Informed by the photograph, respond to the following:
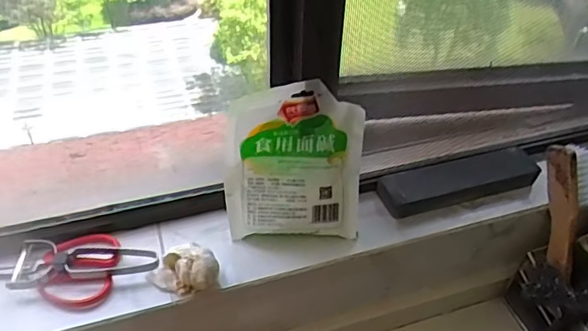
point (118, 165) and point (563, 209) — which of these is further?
point (118, 165)

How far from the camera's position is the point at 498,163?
664 millimetres

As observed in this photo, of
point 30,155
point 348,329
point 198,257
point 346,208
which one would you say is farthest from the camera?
point 30,155

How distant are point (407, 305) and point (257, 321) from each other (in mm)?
204

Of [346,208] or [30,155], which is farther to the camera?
[30,155]

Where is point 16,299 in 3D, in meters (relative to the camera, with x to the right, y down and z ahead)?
(-0.273, 0.132, 0.519)

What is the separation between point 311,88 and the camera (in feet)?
1.697

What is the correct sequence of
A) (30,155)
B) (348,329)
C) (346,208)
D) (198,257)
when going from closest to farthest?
(198,257), (346,208), (348,329), (30,155)

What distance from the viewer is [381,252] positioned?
0.590 metres

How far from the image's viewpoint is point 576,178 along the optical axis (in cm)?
60.8

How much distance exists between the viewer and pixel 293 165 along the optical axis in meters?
0.558

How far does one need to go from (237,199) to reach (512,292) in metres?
0.401

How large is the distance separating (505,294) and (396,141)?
25.5 centimetres

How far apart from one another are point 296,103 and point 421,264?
27.3 cm

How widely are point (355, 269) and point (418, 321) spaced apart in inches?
6.19

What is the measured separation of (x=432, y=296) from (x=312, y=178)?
0.262 meters

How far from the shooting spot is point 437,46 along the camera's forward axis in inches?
62.31

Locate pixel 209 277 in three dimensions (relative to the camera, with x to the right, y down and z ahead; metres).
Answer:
(-0.082, 0.109, 0.514)

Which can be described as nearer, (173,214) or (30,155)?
(173,214)

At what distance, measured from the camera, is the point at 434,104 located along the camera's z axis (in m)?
1.033

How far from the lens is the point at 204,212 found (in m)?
0.605

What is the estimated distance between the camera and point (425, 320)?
0.691m

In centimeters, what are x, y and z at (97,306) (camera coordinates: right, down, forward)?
(-19.4, 13.9, 51.8)
